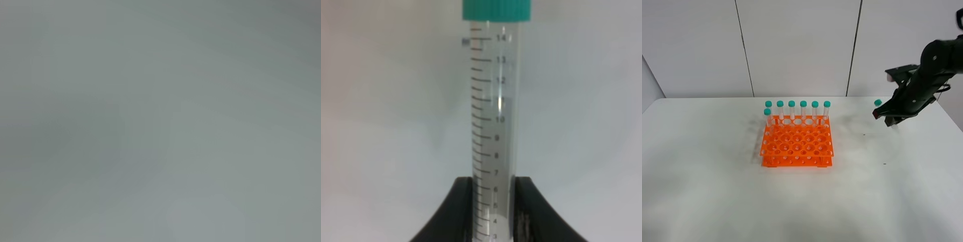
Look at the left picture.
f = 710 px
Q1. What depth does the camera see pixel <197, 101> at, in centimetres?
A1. The camera is 42.0 cm from pixel <197, 101>.

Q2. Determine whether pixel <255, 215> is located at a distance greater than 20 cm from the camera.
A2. yes

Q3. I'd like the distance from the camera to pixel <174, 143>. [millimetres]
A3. Approximately 405 mm.

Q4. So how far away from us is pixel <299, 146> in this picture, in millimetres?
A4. 404 mm from the camera.

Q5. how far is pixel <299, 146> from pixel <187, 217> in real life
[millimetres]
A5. 79 mm

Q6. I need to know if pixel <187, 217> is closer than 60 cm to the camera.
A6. yes

